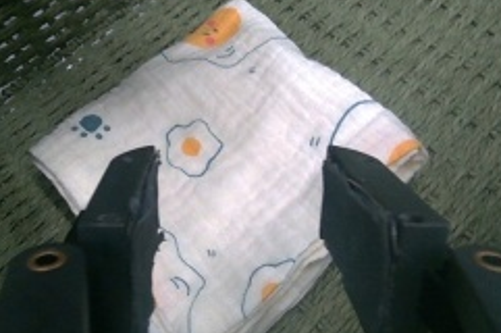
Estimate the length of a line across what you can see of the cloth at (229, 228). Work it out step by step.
Real size ~ 13.0 cm
Edge pixels: (101, 100), (299, 298)
Size in the image = sqrt((299 - 101)**2 + (298 - 100)**2) = 280 px
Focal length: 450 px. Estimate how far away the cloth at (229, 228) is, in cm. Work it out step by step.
Distance = focal length * real size / size in the image = 450 * 13.0 / 280 = 20.9 cm
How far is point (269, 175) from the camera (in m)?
0.207
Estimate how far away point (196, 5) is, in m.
0.291
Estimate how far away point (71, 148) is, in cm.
20.9
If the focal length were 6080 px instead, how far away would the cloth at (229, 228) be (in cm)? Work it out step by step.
Distance = focal length * real size / size in the image = 6080 * 13.0 / 280 = 282.3 cm
